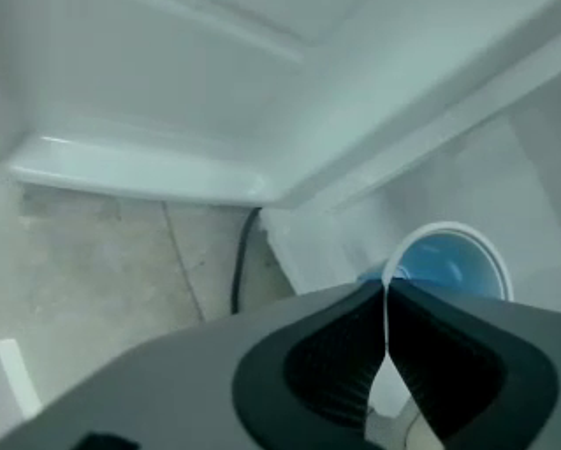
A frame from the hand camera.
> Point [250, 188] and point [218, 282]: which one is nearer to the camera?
point [250, 188]
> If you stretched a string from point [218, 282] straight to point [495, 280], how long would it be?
26.6 centimeters
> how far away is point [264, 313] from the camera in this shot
9.2 centimeters
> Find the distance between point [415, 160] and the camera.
18.3 centimeters
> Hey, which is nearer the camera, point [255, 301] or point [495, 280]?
point [495, 280]
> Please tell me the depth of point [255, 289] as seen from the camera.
32.4 centimeters
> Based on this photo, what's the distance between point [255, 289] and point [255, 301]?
1.4 centimeters
